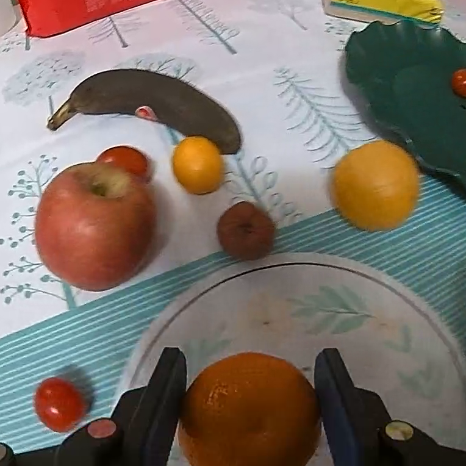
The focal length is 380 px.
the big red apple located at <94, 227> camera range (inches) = 6.2
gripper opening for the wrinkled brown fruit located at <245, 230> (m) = 0.030
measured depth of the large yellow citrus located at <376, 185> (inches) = 7.4
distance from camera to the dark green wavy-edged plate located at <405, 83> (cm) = 28.7
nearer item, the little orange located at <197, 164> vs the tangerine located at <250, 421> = tangerine
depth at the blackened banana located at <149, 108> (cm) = 23.7
